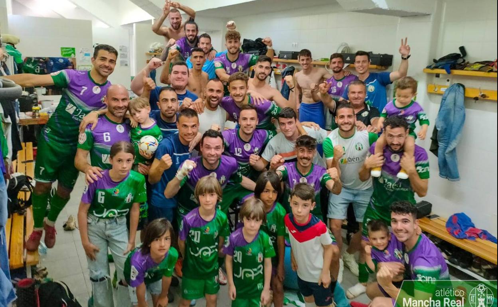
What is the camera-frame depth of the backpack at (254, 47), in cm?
573.8
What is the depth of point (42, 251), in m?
3.83
